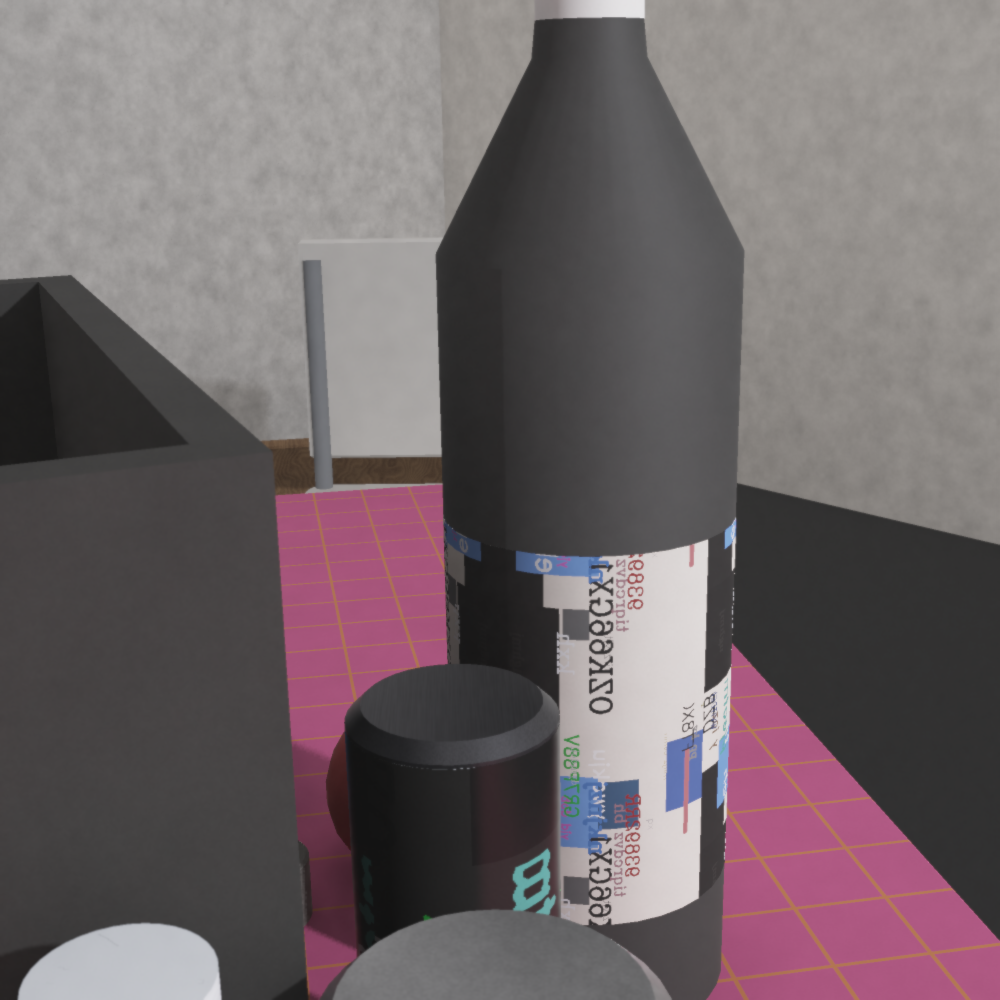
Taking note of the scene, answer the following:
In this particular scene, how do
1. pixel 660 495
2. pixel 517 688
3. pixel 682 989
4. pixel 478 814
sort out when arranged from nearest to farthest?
pixel 478 814 < pixel 517 688 < pixel 660 495 < pixel 682 989

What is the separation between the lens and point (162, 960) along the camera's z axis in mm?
222

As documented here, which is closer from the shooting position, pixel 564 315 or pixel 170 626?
pixel 170 626

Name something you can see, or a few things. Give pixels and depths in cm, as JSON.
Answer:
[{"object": "bottle", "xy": [602, 470], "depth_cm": 37.5}]

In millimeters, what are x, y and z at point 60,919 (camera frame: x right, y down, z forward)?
(-77, 73, 245)

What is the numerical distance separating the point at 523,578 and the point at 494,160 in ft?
0.376

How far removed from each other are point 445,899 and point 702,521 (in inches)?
5.02

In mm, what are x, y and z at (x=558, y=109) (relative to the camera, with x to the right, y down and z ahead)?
(15, -103, 371)

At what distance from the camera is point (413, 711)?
0.339 m

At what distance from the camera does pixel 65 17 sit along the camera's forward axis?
3541mm

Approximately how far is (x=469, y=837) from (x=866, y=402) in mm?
3343

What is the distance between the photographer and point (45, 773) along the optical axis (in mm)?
237

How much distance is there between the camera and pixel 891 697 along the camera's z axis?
99.61 inches

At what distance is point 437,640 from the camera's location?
2.404 feet

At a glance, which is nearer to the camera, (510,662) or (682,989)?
(510,662)

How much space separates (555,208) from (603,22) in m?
0.052

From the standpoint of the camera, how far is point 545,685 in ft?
1.298

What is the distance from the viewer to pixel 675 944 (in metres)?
0.425
